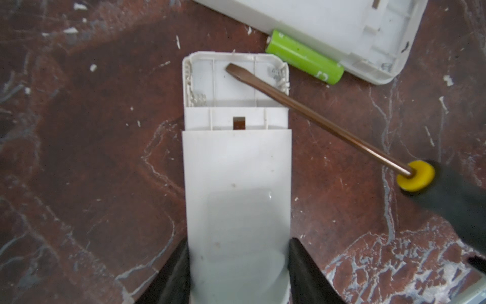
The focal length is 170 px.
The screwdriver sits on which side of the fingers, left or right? Right
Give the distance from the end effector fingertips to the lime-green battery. 10.1 cm
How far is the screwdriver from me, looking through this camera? 7.0 cm
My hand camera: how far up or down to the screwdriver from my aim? 4.4 cm up
